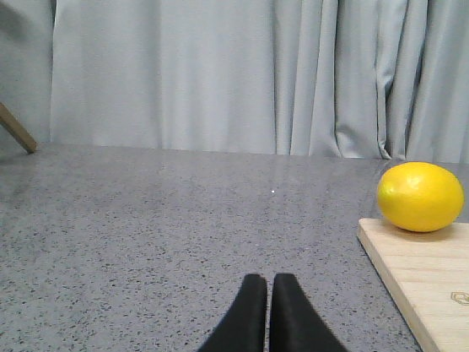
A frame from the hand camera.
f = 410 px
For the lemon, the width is 75 millimetres.
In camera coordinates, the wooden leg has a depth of 590 millimetres.
